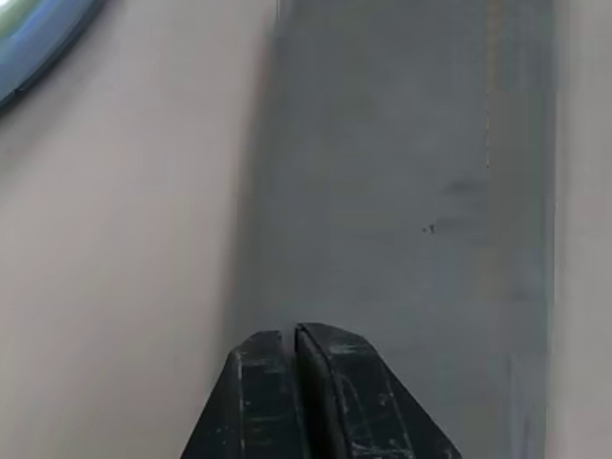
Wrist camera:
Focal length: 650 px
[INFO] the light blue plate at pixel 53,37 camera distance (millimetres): 185
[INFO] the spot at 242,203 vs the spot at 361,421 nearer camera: spot at 361,421
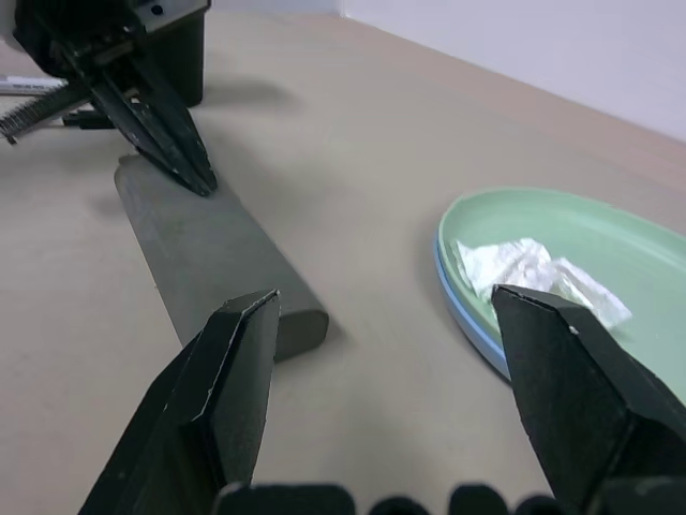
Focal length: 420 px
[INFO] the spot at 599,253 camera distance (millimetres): 280
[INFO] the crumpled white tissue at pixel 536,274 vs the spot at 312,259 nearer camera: crumpled white tissue at pixel 536,274
